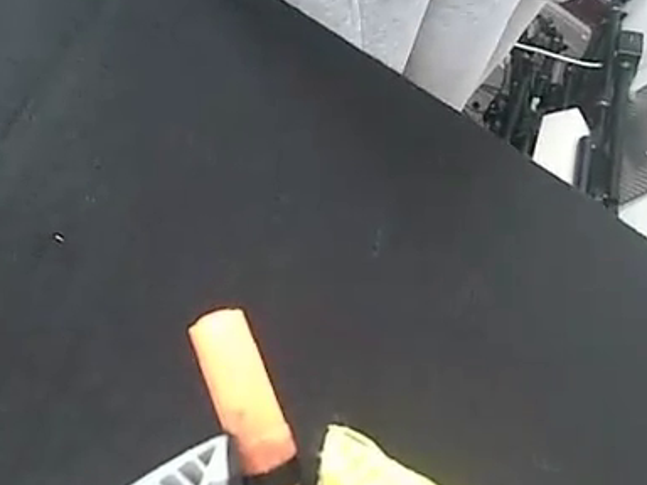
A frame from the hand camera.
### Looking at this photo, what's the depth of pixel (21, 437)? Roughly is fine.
about 29 centimeters

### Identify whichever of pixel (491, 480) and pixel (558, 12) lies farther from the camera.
pixel (558, 12)

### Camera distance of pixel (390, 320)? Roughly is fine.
about 38 centimeters

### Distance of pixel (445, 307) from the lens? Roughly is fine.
about 40 centimeters

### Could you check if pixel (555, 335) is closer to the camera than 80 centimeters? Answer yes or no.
yes

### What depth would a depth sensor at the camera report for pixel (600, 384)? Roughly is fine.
about 43 centimeters

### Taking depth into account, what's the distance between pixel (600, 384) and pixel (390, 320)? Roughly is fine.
about 14 centimeters

